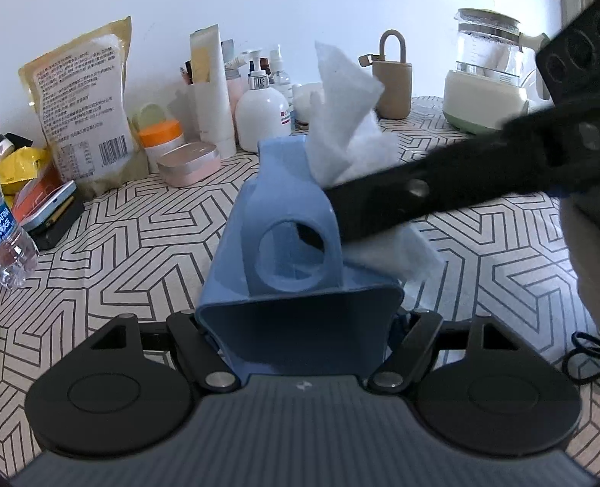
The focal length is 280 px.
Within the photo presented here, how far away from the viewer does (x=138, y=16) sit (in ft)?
0.976

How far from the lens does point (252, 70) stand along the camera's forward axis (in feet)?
1.072

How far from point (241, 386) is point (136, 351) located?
3.4 cm

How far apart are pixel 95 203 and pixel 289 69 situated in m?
0.422

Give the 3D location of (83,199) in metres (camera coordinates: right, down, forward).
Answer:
(-0.300, -0.058, 0.308)

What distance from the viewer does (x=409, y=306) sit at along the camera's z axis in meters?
0.164

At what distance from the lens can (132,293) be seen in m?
0.183

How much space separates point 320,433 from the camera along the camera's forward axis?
0.047 meters

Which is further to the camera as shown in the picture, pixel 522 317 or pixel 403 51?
pixel 403 51

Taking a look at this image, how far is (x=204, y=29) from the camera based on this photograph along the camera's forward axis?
0.873ft

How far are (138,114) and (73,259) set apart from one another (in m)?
0.254

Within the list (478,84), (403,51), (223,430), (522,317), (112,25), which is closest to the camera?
(223,430)

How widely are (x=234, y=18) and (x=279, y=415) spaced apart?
554 mm

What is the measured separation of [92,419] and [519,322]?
21.3cm

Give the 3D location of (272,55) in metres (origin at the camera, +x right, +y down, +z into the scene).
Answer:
(-0.041, -0.279, 0.357)

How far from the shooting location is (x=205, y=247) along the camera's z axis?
0.724 feet

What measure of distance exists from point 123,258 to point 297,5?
0.533 metres

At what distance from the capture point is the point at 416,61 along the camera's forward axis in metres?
0.576

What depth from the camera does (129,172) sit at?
0.331 metres

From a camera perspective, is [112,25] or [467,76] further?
[467,76]

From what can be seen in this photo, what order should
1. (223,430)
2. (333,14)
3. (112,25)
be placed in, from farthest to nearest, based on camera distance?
1. (333,14)
2. (112,25)
3. (223,430)

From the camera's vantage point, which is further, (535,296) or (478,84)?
(478,84)

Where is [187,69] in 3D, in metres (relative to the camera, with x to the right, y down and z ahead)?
(-0.176, -0.269, 0.358)
